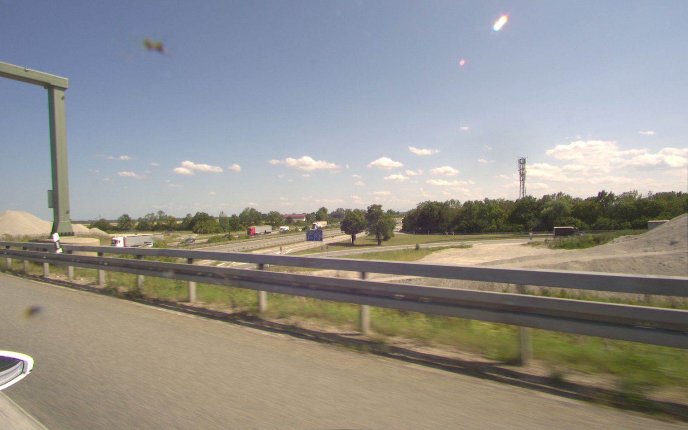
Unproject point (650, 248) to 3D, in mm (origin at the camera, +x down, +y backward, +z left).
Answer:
(2582, -35126, -30594)

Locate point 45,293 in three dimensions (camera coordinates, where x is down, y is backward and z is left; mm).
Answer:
(1512, -7662, 6504)

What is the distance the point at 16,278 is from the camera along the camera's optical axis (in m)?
9.87

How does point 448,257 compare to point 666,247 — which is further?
point 448,257

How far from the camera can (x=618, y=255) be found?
3376 centimetres

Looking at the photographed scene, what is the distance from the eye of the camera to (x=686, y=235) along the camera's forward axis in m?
34.3

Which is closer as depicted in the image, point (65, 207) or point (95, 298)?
point (95, 298)

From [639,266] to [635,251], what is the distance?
949 centimetres

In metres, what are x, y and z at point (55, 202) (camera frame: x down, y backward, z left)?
(-0.76, -15.12, 12.42)

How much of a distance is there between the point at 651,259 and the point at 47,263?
127 feet

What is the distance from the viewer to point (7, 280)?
30.8ft

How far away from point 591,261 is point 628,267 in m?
2.51

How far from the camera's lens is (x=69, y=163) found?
1511cm

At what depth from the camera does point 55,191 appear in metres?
15.0

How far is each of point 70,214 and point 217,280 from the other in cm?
1318

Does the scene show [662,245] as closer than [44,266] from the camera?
No

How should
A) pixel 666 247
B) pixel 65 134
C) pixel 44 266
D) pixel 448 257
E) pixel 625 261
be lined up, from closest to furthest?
pixel 44 266 → pixel 65 134 → pixel 625 261 → pixel 666 247 → pixel 448 257

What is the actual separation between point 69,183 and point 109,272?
8189mm

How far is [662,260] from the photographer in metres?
28.2

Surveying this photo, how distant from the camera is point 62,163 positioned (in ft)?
48.8

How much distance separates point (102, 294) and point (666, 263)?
121 ft

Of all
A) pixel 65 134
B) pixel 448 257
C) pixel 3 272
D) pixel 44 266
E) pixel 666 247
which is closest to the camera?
pixel 3 272

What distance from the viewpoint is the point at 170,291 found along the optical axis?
7.62 meters
